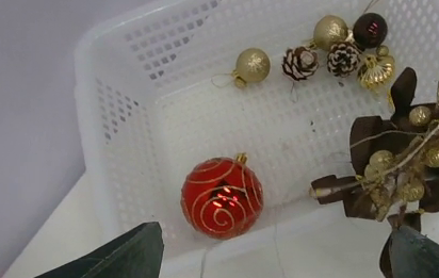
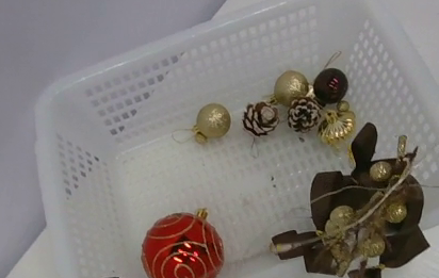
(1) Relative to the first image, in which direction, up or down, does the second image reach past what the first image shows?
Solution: up
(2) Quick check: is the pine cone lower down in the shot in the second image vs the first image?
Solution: yes
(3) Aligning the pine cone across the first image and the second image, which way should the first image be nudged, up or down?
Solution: down
